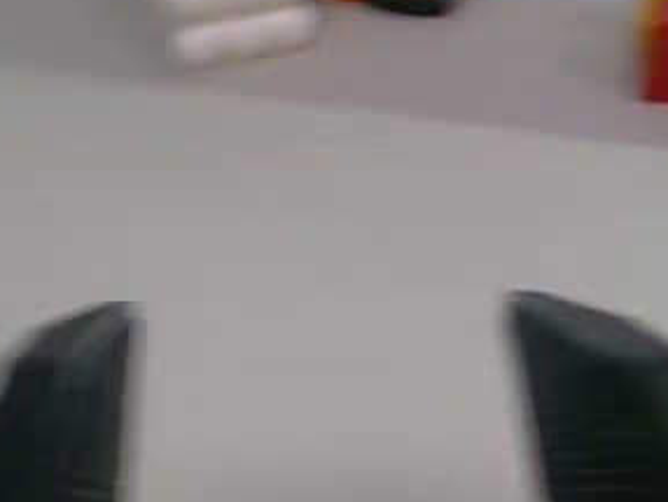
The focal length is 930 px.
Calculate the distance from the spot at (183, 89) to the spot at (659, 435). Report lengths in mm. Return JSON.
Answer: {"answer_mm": 462}
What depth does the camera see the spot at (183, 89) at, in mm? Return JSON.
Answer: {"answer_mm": 511}
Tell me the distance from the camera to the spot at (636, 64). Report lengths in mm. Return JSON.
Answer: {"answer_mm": 461}
